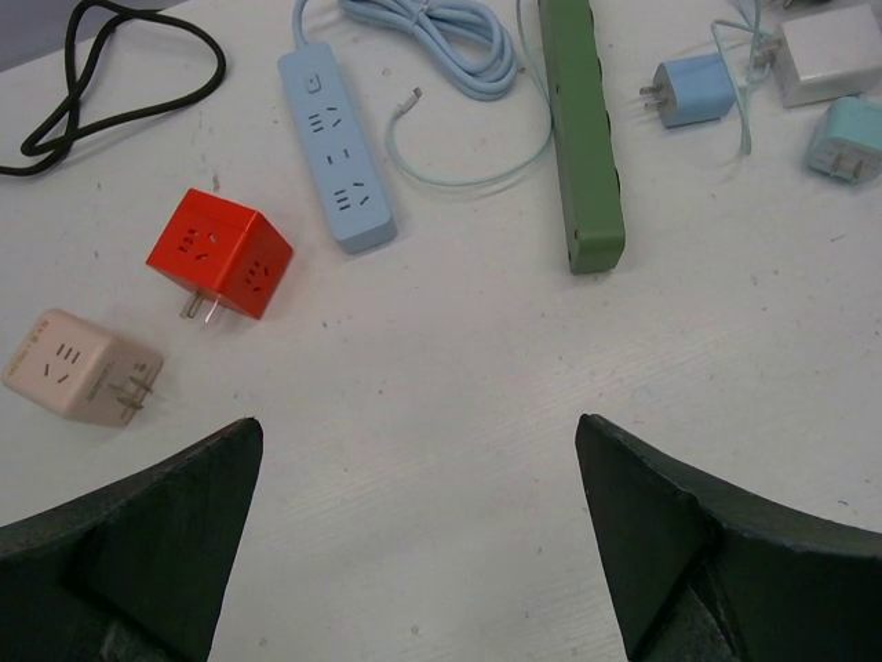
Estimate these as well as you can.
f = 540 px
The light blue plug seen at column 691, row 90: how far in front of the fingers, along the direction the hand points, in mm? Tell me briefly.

Roughly 283 mm.

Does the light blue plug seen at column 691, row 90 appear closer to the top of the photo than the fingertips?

Yes.

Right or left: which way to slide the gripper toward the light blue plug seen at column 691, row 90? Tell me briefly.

The light blue plug seen at column 691, row 90? right.

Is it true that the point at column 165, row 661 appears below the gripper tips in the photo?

Yes.

